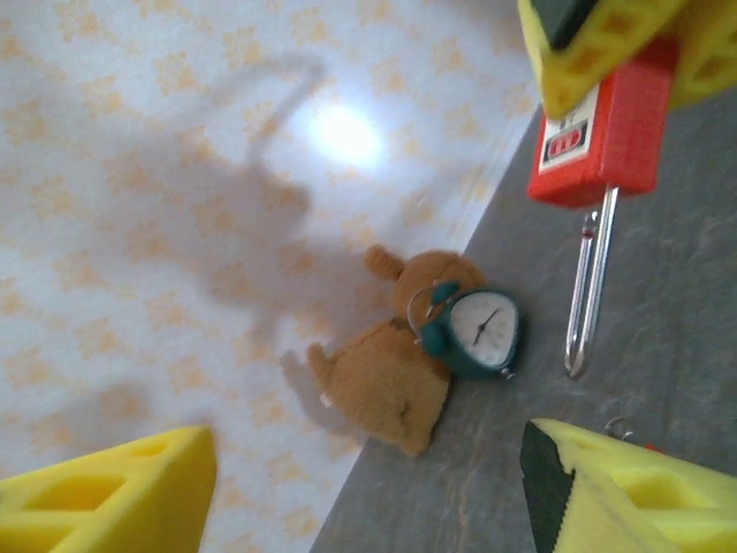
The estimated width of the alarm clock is 4 inches.
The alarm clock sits 18 inches from the camera.
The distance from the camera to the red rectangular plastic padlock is 5 inches.
